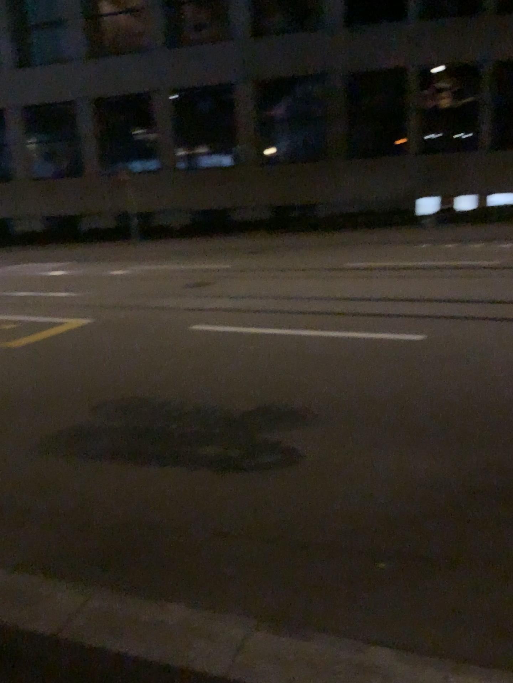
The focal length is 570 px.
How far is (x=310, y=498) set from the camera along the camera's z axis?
127 inches

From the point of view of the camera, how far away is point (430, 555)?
268cm

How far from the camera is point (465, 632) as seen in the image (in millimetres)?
2211

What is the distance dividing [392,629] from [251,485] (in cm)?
134

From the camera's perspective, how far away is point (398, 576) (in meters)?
2.56

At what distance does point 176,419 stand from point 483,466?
2.27 meters

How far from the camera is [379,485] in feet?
10.9

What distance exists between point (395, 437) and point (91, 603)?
225 centimetres

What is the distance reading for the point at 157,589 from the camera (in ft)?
8.40

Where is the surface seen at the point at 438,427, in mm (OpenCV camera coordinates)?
(1270, 646, 3990)

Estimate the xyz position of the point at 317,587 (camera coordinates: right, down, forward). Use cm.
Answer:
(28, 111, 253)

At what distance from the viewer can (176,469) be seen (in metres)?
3.70

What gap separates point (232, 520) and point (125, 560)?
1.95 ft

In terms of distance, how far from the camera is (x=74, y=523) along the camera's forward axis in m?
3.17

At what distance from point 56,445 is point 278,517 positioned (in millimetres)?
1923

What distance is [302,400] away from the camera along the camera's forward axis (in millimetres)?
4680

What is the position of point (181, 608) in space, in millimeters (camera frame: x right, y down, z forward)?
(-305, 1138, 2379)
